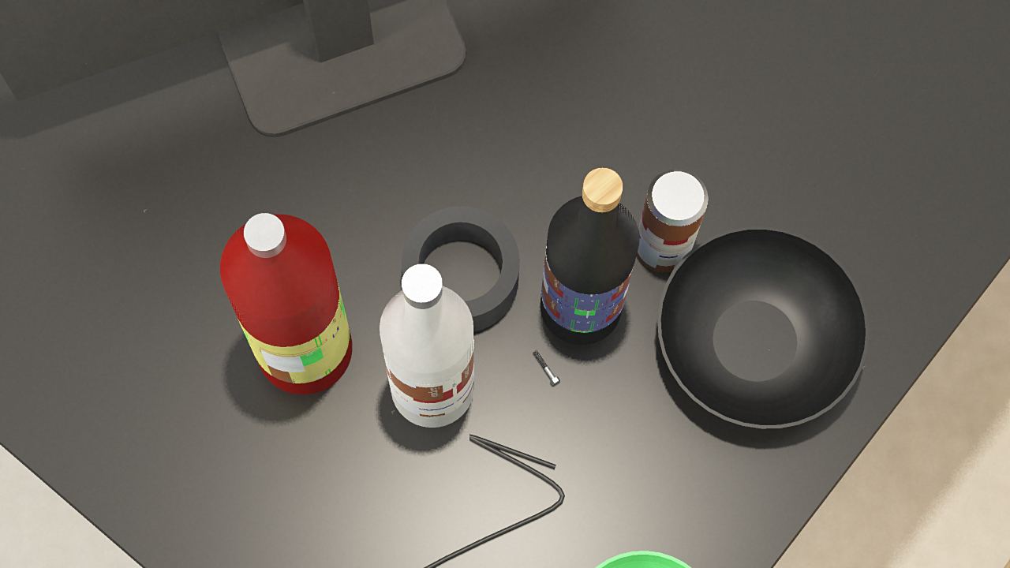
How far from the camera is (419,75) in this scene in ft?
5.406

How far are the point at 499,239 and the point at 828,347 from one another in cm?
31.7

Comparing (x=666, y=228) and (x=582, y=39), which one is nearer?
(x=666, y=228)

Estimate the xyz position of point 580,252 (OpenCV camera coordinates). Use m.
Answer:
(0.061, -0.026, 1.377)

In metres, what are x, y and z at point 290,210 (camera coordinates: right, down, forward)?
(-0.202, -0.070, 1.613)

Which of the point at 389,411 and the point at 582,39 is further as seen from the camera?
the point at 582,39

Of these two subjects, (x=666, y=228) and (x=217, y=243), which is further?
(x=217, y=243)

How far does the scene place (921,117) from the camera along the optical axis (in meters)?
1.652

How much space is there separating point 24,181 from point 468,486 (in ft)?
1.682

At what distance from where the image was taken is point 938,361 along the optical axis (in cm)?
252.6

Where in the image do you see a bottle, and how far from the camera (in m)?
[589, 261], 1.382 m

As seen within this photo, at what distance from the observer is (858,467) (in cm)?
247.5

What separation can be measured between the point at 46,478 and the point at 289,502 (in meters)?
0.219

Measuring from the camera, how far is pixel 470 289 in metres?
1.591

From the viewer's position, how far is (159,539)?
1.513 metres

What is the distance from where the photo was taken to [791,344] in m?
1.574

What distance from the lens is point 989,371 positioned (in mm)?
2523

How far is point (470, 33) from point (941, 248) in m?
0.496
